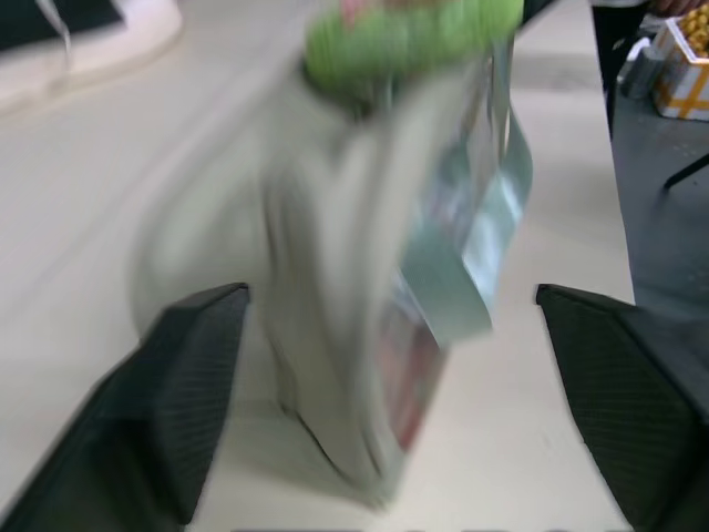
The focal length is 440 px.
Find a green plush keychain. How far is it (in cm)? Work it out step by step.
Position in the image: (380, 41)
Endpoints: (306, 46), (487, 46)
Size in pixels = 487 − 306 = 181 px
Physical size ≈ 5.9 cm
Depth = focal length × physical size / size in pixels = 440 × 5.9 / 181 = 14.3 cm
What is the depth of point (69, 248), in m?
0.307
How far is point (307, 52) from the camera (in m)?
0.147
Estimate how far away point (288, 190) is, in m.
0.110
